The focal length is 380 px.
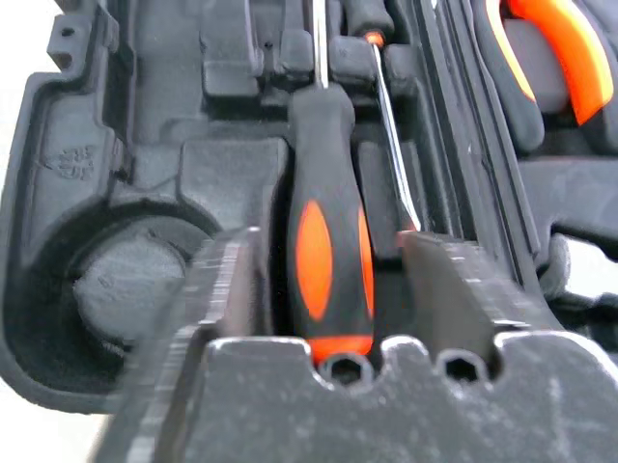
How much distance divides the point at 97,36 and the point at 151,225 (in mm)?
76

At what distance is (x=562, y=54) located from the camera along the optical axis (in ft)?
0.507

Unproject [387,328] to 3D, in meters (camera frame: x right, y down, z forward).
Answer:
(0.023, 0.028, 0.106)

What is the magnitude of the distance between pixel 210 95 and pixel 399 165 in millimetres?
72

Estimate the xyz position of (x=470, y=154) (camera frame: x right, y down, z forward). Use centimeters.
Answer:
(5.5, -2.5, 12.9)

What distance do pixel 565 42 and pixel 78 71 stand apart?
0.183 metres

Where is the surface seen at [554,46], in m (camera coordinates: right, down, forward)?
(0.102, -0.075, 0.158)

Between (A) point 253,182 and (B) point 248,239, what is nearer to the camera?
(B) point 248,239

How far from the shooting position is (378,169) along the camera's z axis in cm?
13.3

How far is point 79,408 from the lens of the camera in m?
0.089

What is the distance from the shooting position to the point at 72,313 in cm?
10.7

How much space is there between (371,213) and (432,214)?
2.1cm

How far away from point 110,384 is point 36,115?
0.286 feet

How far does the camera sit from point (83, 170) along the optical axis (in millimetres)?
118

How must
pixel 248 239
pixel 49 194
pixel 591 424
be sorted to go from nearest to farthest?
pixel 591 424, pixel 248 239, pixel 49 194

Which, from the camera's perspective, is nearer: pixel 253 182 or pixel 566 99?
pixel 253 182

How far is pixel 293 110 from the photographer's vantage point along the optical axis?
0.134m

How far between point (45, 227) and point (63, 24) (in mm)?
76

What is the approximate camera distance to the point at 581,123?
147 mm

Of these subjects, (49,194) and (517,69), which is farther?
(517,69)

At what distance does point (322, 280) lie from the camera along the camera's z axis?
0.106 meters

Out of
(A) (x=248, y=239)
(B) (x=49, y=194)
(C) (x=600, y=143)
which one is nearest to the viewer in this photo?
(A) (x=248, y=239)

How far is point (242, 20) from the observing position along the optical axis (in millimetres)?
148
